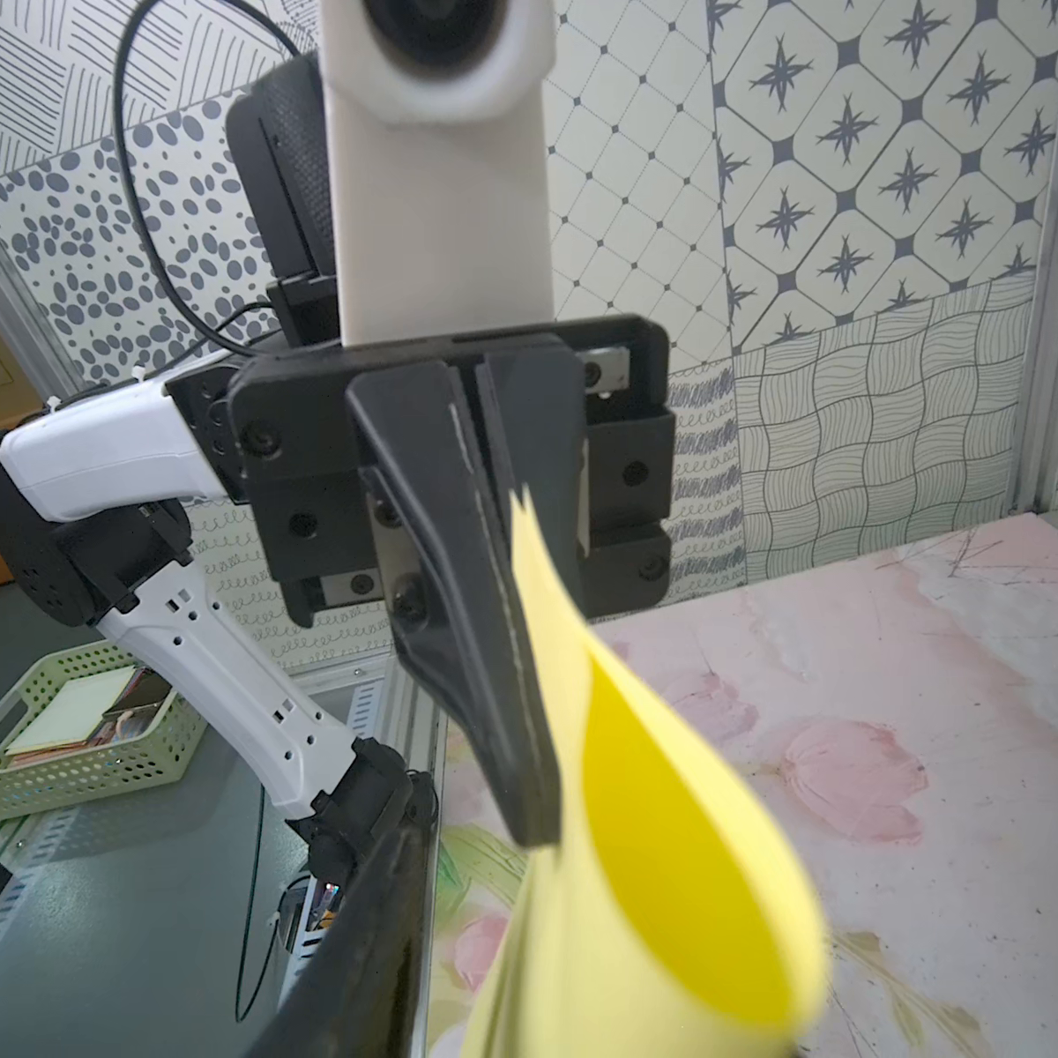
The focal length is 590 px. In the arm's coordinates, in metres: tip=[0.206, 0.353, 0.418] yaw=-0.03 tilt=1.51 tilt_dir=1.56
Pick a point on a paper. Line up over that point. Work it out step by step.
Paper: at (666, 938)
Where the gripper would land: (511, 854)
Error right in the image ≈ 0.021 m
Error up in the image ≈ -0.035 m
Image right, in the arm's axes = (cos(yaw), sin(yaw)) = (cos(-0.03), sin(-0.03)) = (1.000, -0.030)
Image up, in the arm's axes = (-sin(yaw), cos(yaw)) = (0.030, 1.000)
Move = error right · image right + error up · image up = 0.021 · (1.000, -0.030) + (-0.035) · (0.030, 1.000) = (0.020, -0.036) m
New position = tip + move = (0.206, 0.353) + (0.020, -0.036) = (0.226, 0.317) m
Length of the move = √(0.020² + (-0.036)²) = 0.041 m
Lined up before moving (within 0.02 m)? 0.041 ≥ 0.02, so no
